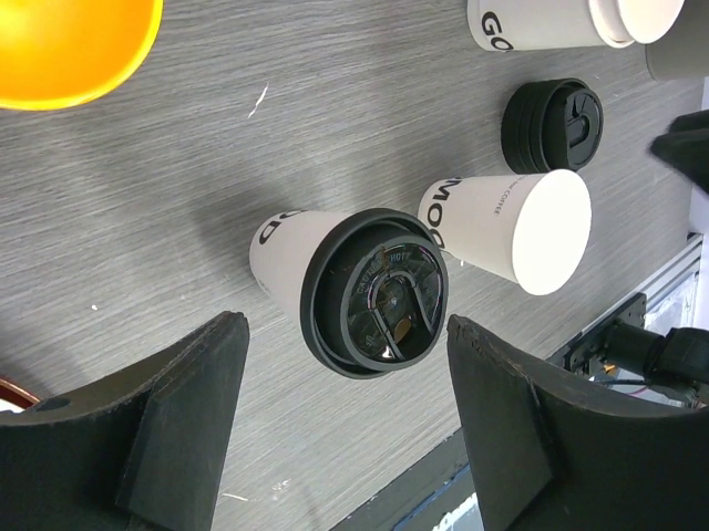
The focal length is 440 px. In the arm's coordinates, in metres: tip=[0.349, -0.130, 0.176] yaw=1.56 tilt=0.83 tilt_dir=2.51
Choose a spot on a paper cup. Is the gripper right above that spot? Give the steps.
Paper cup: at (503, 24)
Spot straight below the gripper: (212, 247)
Offset right in the image ~ 0.218 m
Offset up in the image ~ 0.157 m
Image right, in the arm's axes = (cos(yaw), sin(yaw)) = (cos(1.56), sin(1.56)) = (0.011, 1.000)
Image up, in the arm's axes = (-sin(yaw), cos(yaw)) = (-1.000, 0.011)
Move = offset right * image right + offset up * image up = 0.218 * (0.011, 1.000) + 0.157 * (-1.000, 0.011) = (-0.155, 0.220) m
Target = tip + move = (0.349, -0.130) + (-0.155, 0.220) = (0.194, 0.090) m
Length of the move = sqrt((-0.155)**2 + 0.220**2) = 0.269 m
Lined up (within 0.02 m)? 0.269 >= 0.02, so no
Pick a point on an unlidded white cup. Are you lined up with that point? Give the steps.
Unlidded white cup: at (521, 227)
Spot straight below the gripper: (212, 247)
Offset right in the image ~ 0.167 m
Offset up in the image ~ 0.014 m
Image right, in the arm's axes = (cos(yaw), sin(yaw)) = (cos(1.56), sin(1.56)) = (0.011, 1.000)
Image up, in the arm's axes = (-sin(yaw), cos(yaw)) = (-1.000, 0.011)
Move = offset right * image right + offset up * image up = 0.167 * (0.011, 1.000) + 0.014 * (-1.000, 0.011) = (-0.012, 0.167) m
Target = tip + move = (0.349, -0.130) + (-0.012, 0.167) = (0.337, 0.037) m
Length of the move = sqrt((-0.012)**2 + 0.167**2) = 0.167 m
Lined up (within 0.02 m)? 0.167 >= 0.02, so no
